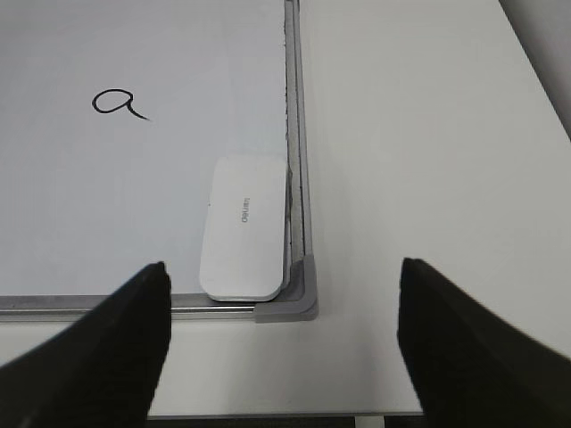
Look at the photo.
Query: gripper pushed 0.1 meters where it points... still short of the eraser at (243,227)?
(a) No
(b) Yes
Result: (b)
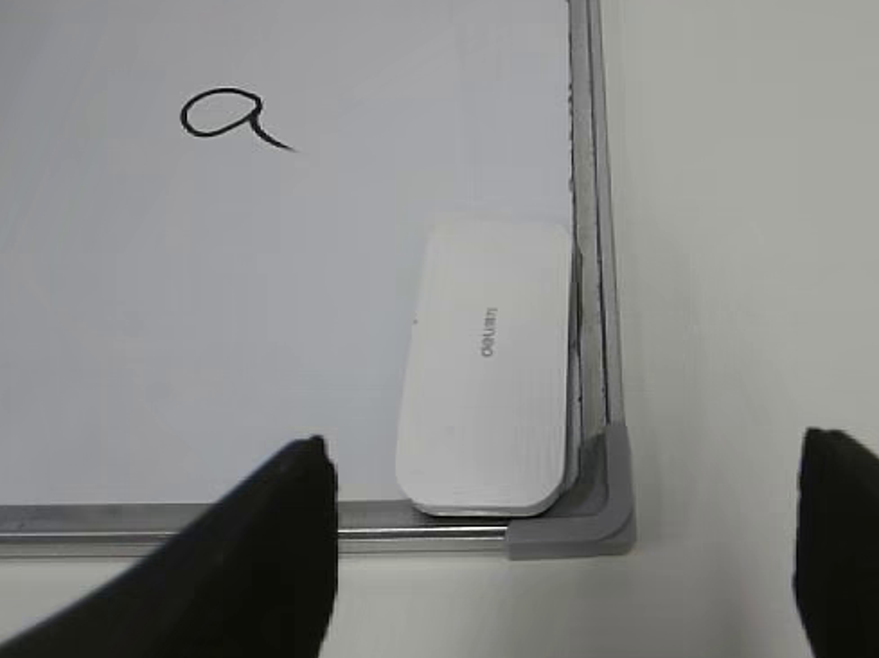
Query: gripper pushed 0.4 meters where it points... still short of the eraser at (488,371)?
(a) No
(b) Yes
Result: (a)
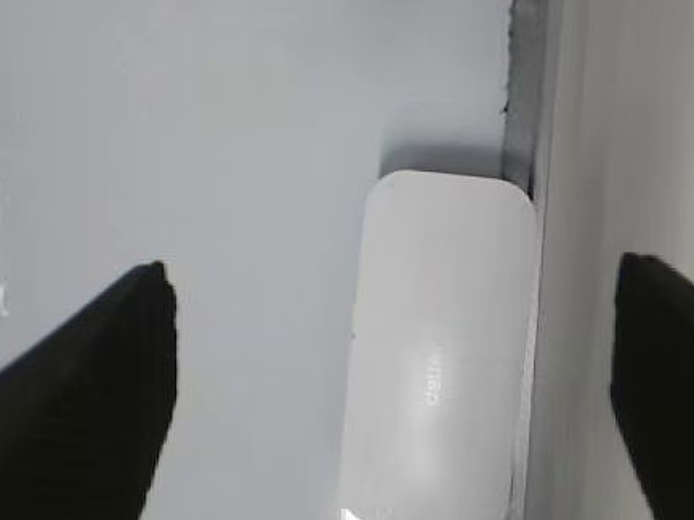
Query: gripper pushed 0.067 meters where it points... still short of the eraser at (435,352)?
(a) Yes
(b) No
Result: (a)
